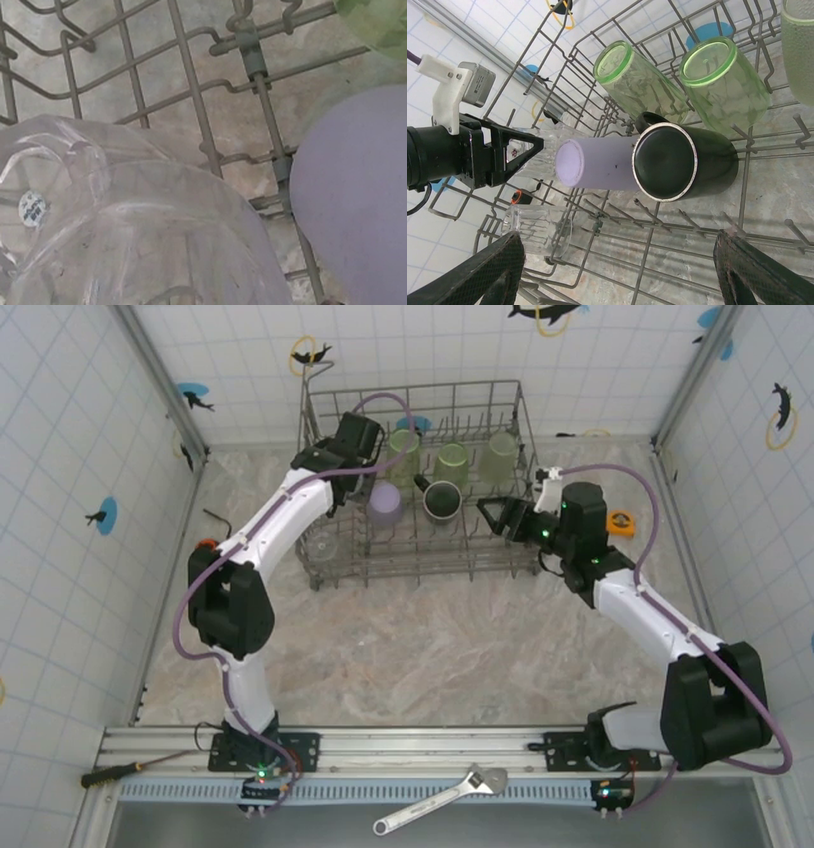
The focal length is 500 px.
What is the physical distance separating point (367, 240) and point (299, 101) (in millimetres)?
146

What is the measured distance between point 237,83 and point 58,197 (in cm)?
16.2

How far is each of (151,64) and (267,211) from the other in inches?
4.65

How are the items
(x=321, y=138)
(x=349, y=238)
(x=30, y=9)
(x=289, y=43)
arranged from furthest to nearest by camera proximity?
(x=30, y=9) > (x=289, y=43) > (x=321, y=138) > (x=349, y=238)

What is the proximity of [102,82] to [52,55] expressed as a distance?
4.7 centimetres

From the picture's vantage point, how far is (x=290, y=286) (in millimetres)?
269

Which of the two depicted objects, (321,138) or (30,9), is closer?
(321,138)

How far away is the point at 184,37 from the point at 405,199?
0.579 ft

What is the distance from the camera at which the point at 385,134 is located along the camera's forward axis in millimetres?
175

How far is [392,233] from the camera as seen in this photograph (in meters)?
0.142

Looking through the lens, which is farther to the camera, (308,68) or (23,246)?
(308,68)

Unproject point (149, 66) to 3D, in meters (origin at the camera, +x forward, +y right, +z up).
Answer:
(0.317, -0.035, 0.055)

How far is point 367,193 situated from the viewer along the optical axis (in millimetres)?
162

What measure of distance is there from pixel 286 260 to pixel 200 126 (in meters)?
0.086

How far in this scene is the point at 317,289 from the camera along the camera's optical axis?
0.261 meters

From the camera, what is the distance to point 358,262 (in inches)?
6.21

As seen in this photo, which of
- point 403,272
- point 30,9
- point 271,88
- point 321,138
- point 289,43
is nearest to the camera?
point 403,272

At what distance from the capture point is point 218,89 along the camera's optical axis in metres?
0.302

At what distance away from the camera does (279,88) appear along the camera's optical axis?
294mm

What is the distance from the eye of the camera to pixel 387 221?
0.147 meters

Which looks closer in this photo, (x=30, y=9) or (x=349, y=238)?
(x=349, y=238)

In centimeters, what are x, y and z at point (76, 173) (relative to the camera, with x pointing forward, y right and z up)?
(16.1, -4.2, -0.7)

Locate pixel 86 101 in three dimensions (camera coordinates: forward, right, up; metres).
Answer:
(0.324, -0.078, 0.034)
